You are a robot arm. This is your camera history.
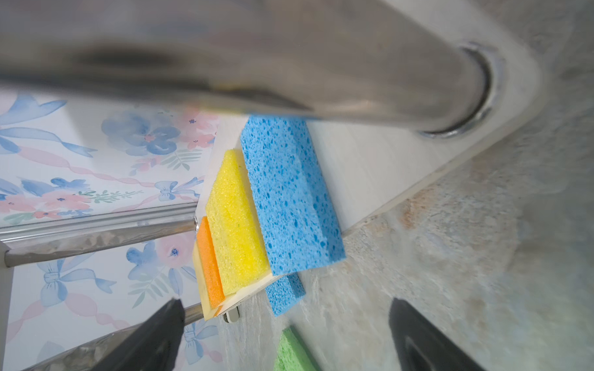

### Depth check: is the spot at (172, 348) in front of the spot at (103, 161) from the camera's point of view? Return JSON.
{"value": true}

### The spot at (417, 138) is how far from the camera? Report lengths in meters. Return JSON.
{"value_m": 0.09}

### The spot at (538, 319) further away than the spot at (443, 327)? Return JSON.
{"value": false}

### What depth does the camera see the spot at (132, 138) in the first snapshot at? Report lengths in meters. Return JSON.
{"value_m": 0.44}

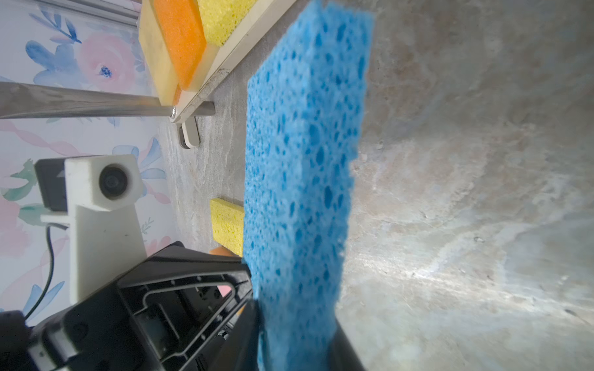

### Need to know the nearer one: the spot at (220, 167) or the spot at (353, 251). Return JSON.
{"value": "spot at (353, 251)"}

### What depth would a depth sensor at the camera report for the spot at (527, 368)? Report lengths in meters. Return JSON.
{"value_m": 0.15}

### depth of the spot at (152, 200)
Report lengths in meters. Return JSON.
{"value_m": 0.63}

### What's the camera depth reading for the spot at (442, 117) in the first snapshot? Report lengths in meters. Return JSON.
{"value_m": 0.07}

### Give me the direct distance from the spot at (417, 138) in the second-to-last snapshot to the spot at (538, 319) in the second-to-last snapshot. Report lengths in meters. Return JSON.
{"value_m": 0.11}

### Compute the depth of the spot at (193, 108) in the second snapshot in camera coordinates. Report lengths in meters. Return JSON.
{"value_m": 0.30}

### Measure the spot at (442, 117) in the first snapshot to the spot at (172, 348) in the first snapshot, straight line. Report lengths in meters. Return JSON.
{"value_m": 0.12}

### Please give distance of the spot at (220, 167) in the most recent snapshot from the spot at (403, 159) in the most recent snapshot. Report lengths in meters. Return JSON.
{"value_m": 0.31}

